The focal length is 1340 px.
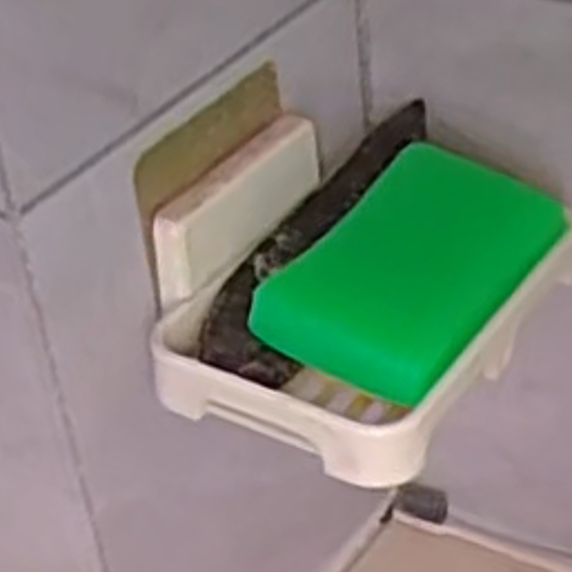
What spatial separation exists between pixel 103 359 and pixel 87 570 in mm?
81

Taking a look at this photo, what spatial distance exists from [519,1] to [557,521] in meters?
0.228

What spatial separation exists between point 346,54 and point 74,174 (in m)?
0.145

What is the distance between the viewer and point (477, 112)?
0.468 meters

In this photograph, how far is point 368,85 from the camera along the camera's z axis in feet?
1.616

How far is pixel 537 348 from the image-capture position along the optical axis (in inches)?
20.04

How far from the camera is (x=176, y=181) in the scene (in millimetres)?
408

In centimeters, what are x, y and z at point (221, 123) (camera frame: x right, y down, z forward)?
(-2.0, -5.0, 41.9)

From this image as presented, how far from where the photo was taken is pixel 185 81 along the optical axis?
0.402 metres

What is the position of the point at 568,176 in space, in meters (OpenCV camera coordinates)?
(0.097, -0.037, 0.463)

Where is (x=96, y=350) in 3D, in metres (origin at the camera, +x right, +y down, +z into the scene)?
(-0.056, 0.019, 0.393)

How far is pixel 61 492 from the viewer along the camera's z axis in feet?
1.363

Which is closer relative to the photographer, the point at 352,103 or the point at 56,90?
the point at 56,90

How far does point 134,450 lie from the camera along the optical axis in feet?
1.384

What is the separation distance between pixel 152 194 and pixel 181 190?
0.012 m

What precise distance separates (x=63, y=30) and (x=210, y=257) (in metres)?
0.089

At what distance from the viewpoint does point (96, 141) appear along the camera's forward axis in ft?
1.223

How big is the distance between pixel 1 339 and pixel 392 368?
113mm

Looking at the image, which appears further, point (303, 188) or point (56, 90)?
point (303, 188)

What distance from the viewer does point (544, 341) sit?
506 millimetres
